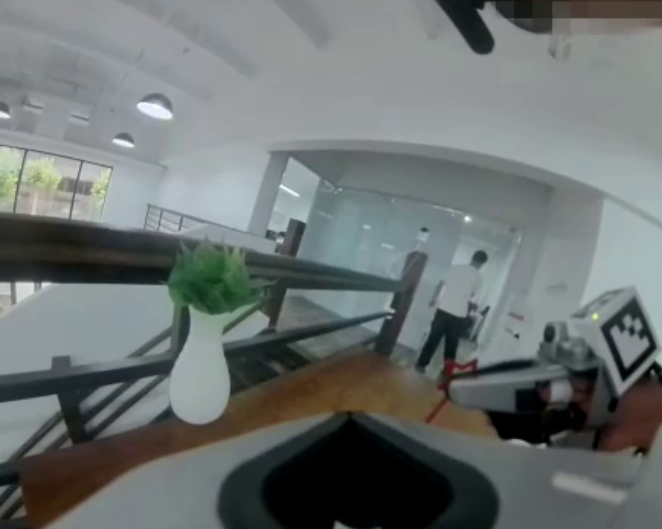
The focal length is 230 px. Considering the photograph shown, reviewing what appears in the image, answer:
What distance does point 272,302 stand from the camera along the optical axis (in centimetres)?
256.1

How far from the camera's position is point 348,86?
229.6 centimetres

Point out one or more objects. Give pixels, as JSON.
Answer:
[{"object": "person", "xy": [458, 314]}]

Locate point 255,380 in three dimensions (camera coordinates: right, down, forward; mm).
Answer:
(-717, 1065, 1915)

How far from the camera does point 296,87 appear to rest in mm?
2751

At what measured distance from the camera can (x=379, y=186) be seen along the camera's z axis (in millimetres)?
4141

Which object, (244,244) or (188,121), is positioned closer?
(244,244)

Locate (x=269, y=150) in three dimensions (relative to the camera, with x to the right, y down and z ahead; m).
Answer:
(-0.866, -1.631, 3.114)

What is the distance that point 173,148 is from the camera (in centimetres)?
480.5

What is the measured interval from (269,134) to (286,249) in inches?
64.25

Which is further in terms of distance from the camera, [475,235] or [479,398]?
[475,235]

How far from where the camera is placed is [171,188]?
501.4 cm

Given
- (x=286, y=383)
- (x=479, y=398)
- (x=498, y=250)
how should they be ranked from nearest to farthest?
(x=479, y=398)
(x=286, y=383)
(x=498, y=250)

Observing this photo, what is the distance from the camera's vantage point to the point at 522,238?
113.44 inches

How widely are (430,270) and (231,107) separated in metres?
4.46

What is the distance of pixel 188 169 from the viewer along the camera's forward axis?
4.60 metres

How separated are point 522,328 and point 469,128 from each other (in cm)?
229.5

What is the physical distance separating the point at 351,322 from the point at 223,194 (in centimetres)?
355.7
